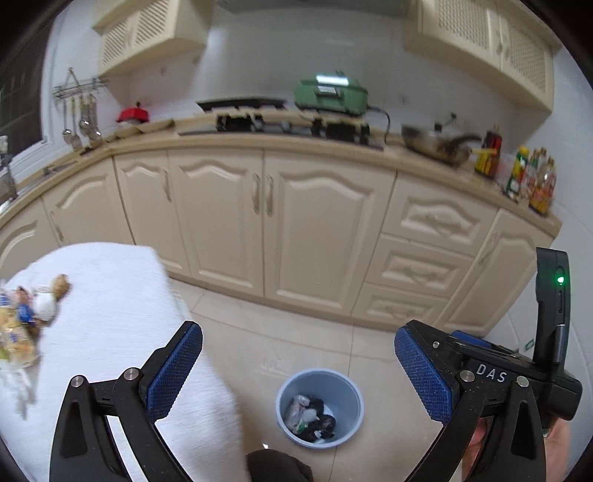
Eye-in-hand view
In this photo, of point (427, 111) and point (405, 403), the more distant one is point (427, 111).
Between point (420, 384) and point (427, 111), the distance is 1.274 meters.
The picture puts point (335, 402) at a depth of 0.696 meters.
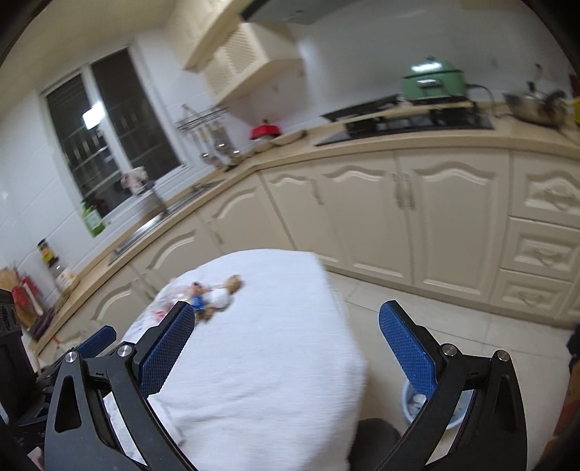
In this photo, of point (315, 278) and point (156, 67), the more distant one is point (156, 67).
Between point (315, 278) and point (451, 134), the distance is 0.572 meters.
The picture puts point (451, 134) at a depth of 0.457 meters.
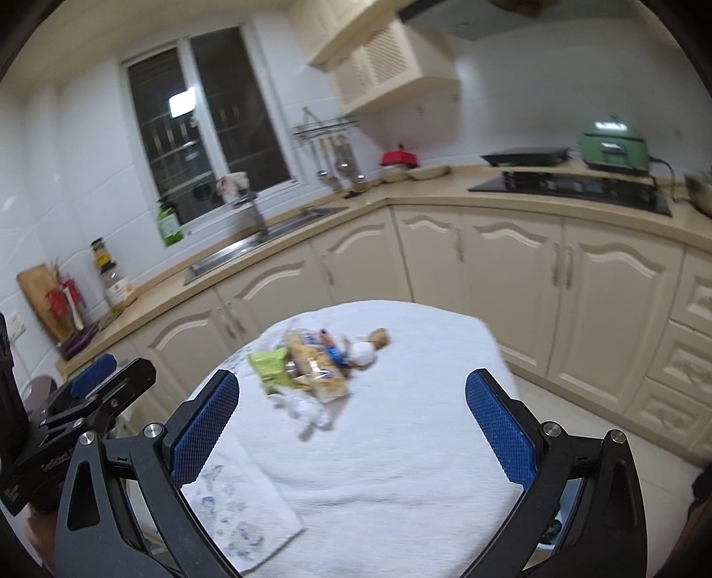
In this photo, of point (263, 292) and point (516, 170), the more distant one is point (263, 292).
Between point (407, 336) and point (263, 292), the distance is 0.738 meters.
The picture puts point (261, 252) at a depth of 0.992 meters.
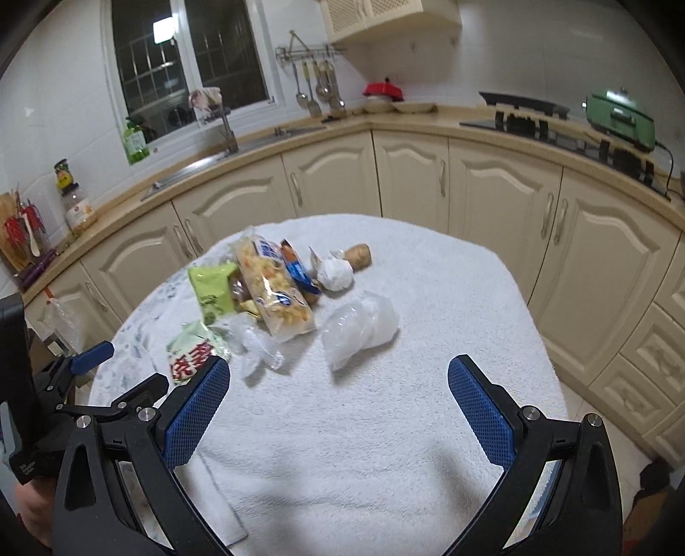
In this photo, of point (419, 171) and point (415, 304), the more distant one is point (419, 171).
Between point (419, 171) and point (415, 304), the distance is 0.832 meters.
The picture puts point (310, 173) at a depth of 0.968 meters.
